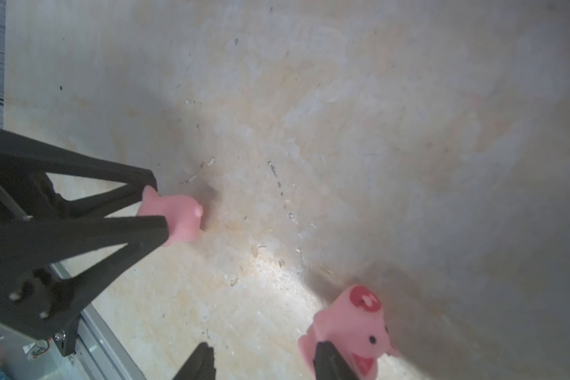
**How far is the pink pig at pixel column 350, row 325 laterally from where the fingertips are? In cm, please.**
Right: 3.1 centimetres

**What's the end-effector-frame vertical offset between the gripper's line and the pink pig at pixel column 350, row 325? In cm, please.**
Up: 0.5 centimetres

**Tell me how much farther the gripper must advance to line up with the pink pig at pixel column 350, row 325. In cm, please.**
Approximately 0.5 centimetres

